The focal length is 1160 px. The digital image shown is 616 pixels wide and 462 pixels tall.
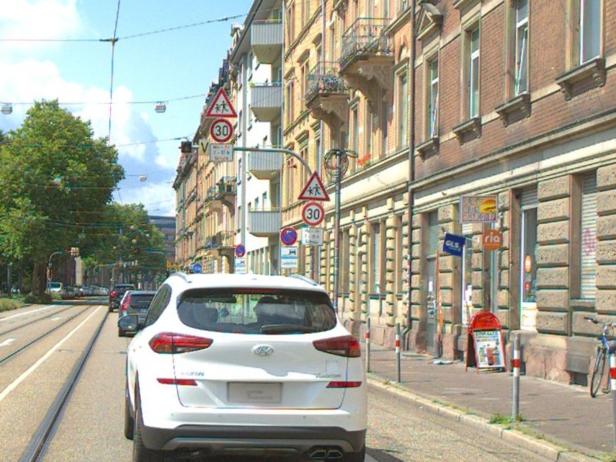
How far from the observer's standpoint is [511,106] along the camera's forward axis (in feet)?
73.6

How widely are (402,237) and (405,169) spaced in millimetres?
1941

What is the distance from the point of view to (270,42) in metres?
54.1

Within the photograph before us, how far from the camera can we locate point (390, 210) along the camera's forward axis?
32.5 meters

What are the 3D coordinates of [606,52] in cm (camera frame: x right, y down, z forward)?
(454, -260, 1867)

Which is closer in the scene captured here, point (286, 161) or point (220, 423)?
point (220, 423)

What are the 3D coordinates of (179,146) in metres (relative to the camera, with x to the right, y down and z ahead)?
(-3.23, -2.02, 29.10)

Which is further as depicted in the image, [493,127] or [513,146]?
[493,127]

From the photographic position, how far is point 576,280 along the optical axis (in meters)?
19.8

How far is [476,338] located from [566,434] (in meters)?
9.57

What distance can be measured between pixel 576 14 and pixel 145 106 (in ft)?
103

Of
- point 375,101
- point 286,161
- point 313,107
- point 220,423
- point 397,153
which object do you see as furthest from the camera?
point 286,161

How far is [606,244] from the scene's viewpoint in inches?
724

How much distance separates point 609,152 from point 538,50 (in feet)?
12.1

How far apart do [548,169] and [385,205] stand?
12.6m

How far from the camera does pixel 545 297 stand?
20.8 m

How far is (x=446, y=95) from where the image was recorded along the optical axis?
27448 mm

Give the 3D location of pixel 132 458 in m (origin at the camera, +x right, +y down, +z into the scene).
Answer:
(-1.60, 1.99, 10.49)

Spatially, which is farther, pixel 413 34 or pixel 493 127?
pixel 413 34

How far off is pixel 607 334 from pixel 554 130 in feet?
12.2

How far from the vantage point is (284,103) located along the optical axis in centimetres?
5357

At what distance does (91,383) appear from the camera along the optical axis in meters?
19.1

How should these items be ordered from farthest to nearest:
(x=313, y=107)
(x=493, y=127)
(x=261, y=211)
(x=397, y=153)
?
(x=261, y=211)
(x=313, y=107)
(x=397, y=153)
(x=493, y=127)
